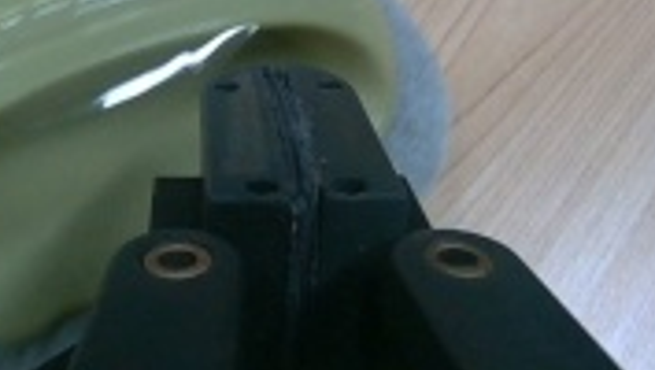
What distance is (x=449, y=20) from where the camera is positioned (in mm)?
200

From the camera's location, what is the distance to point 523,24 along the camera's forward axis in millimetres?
205

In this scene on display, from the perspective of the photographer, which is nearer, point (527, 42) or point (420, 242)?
point (420, 242)

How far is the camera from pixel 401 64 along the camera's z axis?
19.2 cm

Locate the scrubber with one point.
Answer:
(24, 109)

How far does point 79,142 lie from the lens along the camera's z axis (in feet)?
0.414

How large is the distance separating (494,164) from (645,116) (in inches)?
1.63

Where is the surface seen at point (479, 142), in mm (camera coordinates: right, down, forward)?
(33, -10, 187)

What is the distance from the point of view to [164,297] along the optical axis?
6.9 cm

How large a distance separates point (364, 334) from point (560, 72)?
13.2 centimetres

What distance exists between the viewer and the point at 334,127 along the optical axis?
0.323 ft

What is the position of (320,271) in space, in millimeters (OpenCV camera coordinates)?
(-1, 9, 85)

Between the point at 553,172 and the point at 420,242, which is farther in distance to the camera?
the point at 553,172

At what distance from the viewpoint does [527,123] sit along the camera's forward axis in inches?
7.56

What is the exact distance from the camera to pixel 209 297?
2.73 inches

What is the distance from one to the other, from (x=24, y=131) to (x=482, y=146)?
0.339 feet

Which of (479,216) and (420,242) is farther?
(479,216)

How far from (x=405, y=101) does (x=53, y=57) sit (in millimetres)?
88
